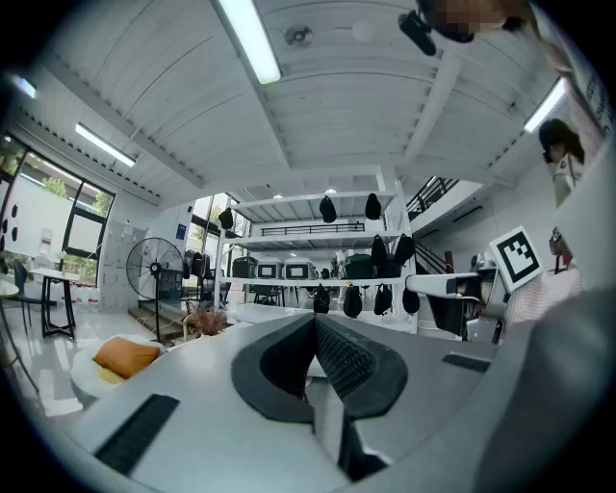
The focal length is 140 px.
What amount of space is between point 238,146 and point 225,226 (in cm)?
135.1

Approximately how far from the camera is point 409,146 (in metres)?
1.733

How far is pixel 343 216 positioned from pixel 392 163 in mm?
1204

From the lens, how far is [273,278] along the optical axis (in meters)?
1.473

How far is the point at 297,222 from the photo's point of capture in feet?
6.763

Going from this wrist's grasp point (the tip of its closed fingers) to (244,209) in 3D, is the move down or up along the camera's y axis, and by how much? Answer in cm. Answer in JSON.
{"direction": "up", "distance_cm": 49.1}

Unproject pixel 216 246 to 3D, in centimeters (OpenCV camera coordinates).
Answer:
(-394.0, 7.5, 539.1)

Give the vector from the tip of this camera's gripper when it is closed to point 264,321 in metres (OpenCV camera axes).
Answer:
(-0.439, 0.653, 1.096)

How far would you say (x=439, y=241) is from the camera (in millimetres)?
4089

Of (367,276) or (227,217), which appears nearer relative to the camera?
(367,276)

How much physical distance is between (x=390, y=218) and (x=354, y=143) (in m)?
1.231

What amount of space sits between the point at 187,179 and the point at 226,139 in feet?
4.081

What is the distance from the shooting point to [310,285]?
123.7 cm

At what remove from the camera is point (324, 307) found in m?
1.133

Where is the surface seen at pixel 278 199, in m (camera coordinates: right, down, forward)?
(-0.348, -0.476, 1.495)

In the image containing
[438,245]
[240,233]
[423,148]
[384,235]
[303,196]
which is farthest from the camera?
[240,233]

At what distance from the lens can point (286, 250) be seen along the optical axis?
198.8 cm

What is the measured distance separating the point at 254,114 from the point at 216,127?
1.972 feet

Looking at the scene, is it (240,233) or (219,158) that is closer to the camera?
(219,158)

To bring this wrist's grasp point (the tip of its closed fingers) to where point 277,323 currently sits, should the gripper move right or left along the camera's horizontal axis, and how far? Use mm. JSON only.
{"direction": "left", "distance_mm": 31}

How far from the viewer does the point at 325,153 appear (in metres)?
2.091

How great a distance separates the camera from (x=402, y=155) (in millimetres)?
1963

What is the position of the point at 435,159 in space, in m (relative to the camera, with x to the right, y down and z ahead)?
(2.209, -1.512, 1.886)

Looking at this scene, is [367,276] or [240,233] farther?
[240,233]

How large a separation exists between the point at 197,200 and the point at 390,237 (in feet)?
19.618

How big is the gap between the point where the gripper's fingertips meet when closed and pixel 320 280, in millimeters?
1147

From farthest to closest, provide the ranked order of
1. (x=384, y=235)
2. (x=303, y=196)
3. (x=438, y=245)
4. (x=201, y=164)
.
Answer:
(x=438, y=245), (x=201, y=164), (x=303, y=196), (x=384, y=235)
